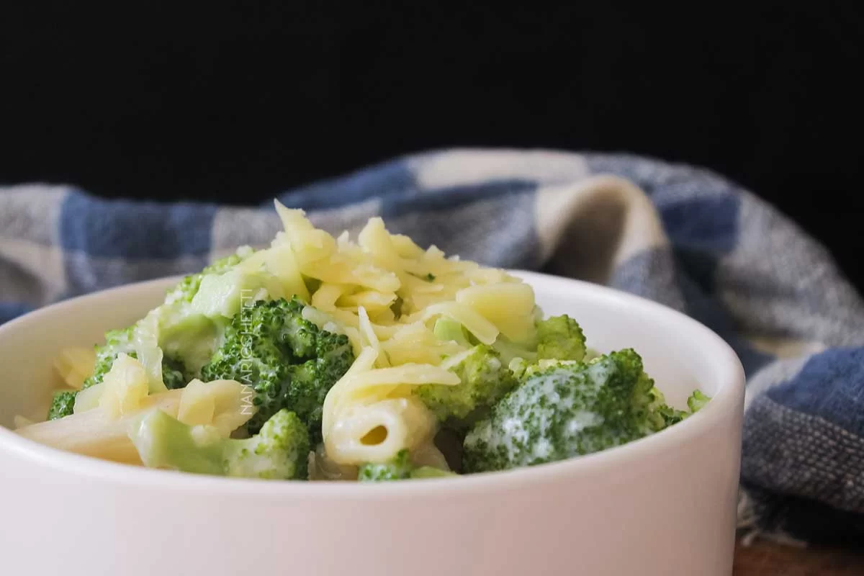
i need the depth for the green vegetable near (565, 412)
Tell me briefly. -> It's 0.254 m away.
The green vegetable near (565, 412): how long? Tell me briefly. -> I'd put the green vegetable near (565, 412) at 0.034 m.
